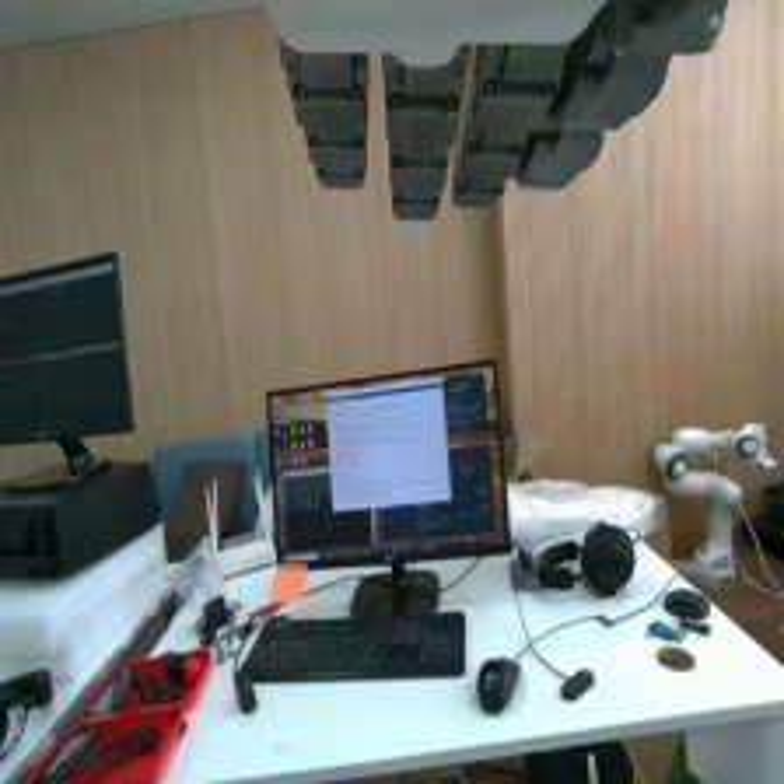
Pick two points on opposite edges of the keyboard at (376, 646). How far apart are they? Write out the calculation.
Actual size ≈ 42.8 cm
Endpoints: (253, 651), (463, 644)
Apparent size = sqrt((463 - 253)^2 + (651 - 644)^2) = 210 px
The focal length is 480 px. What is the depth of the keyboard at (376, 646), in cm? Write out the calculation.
Distance from the camera = focal length * actual size / apparent size = 480 * 42.8 / 210 = 97.8 cm
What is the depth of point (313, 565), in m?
1.111
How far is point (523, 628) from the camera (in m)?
0.954
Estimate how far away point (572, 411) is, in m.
2.589
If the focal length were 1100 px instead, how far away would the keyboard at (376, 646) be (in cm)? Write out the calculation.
Distance from the camera = focal length * actual size / apparent size = 1100 * 42.8 / 210 = 224.2 cm
